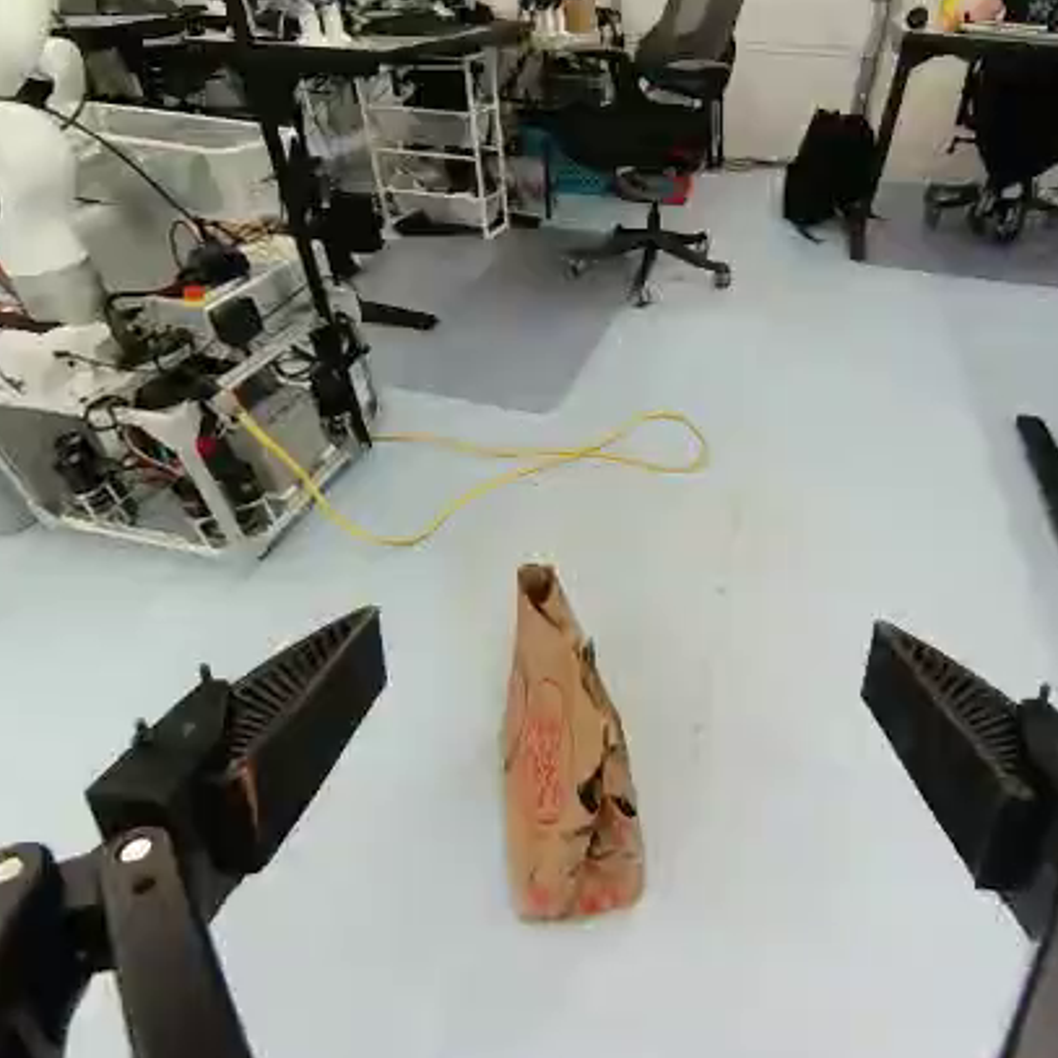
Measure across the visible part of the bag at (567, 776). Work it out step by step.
Physical size ≈ 44.3 cm
Edge pixels: (547, 568), (581, 912)
Apparent size = √((581 − 547)² + (912 − 568)²) = 346 px
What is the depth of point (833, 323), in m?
2.232
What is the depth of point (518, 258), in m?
2.709
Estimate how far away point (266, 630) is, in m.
1.192
